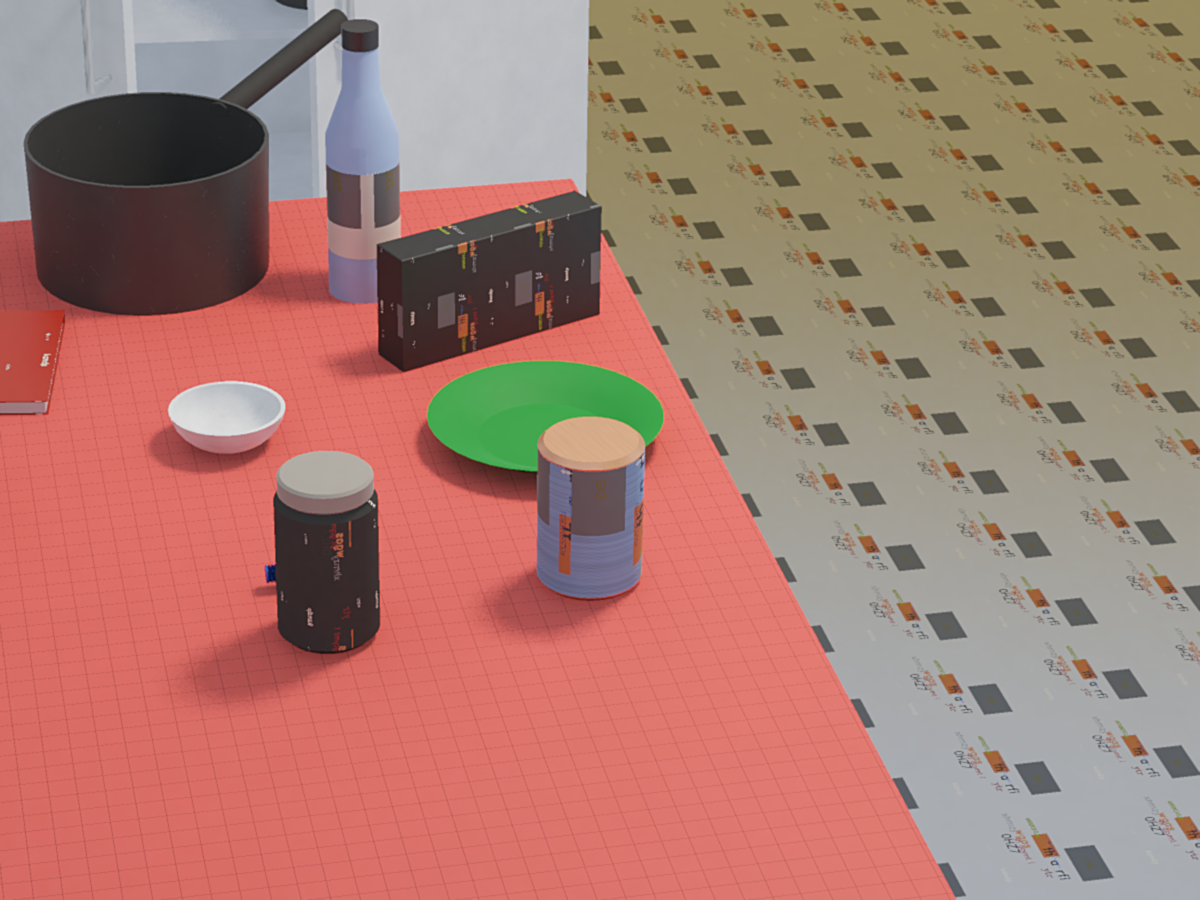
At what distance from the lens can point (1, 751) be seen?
6.942 ft

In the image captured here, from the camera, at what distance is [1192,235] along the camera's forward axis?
16.075 ft

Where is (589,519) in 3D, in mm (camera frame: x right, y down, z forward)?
(-7, 48, 2256)

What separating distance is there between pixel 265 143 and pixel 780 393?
1815 mm

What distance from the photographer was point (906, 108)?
5315 millimetres

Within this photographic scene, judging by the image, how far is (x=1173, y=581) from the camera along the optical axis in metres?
4.009

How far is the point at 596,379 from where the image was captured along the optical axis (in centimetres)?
255.1

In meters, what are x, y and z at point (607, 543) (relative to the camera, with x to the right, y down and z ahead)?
(0.005, 0.064, 2.268)

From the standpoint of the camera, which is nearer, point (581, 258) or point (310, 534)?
point (310, 534)

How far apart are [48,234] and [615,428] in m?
0.626

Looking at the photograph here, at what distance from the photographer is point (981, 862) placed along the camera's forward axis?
3.489 meters

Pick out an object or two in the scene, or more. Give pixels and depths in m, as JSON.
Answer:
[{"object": "plate", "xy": [532, 402], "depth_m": 2.542}, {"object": "jar", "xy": [327, 552], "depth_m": 2.181}]

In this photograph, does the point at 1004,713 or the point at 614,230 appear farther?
the point at 614,230

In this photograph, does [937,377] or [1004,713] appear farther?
[937,377]

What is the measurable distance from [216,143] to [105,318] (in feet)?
0.701

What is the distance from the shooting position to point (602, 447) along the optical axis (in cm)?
225.9

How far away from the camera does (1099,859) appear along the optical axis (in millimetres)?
3497

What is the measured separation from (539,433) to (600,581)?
24.6 centimetres
